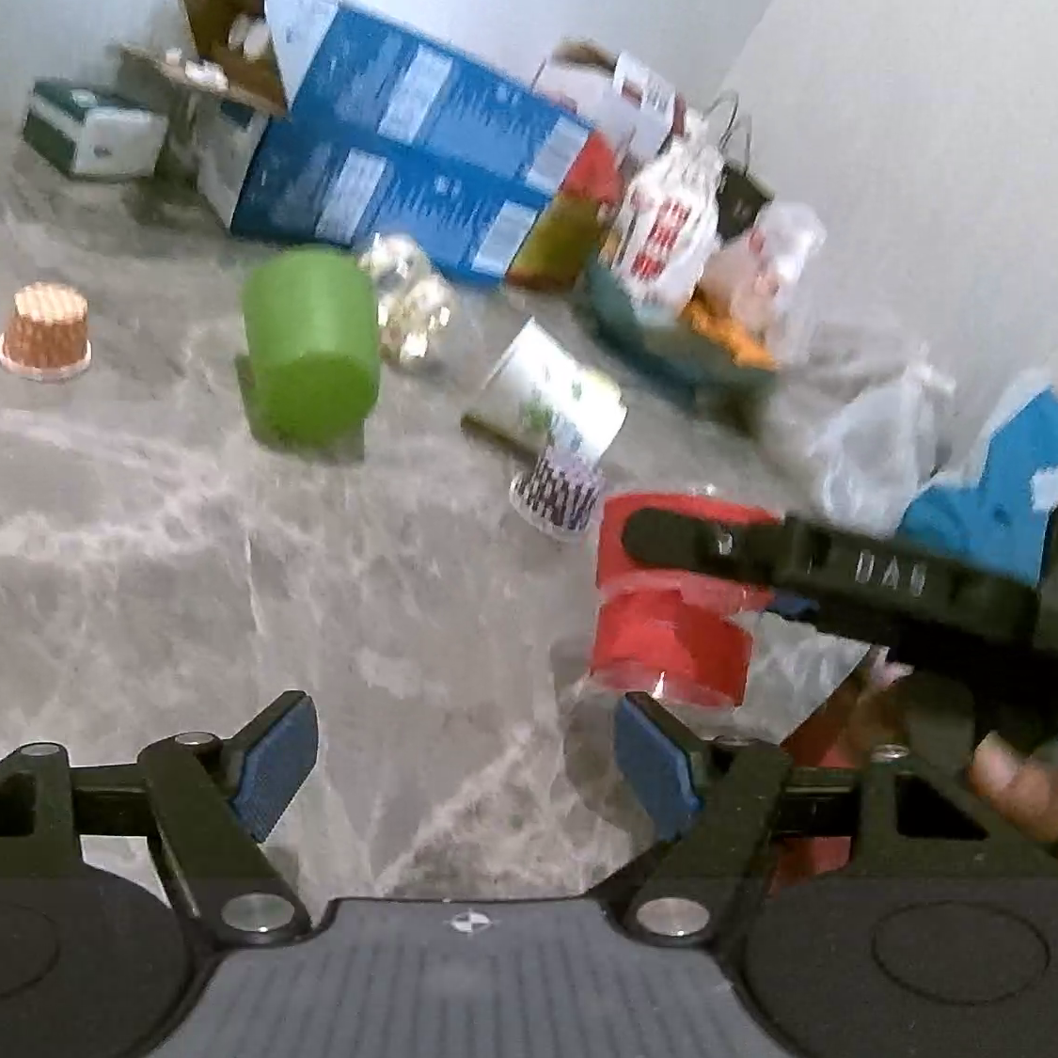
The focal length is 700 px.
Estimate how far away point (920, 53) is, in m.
0.725
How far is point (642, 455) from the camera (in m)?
0.515
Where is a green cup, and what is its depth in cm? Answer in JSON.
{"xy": [309, 304], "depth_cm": 30.8}
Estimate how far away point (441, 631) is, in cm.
27.7
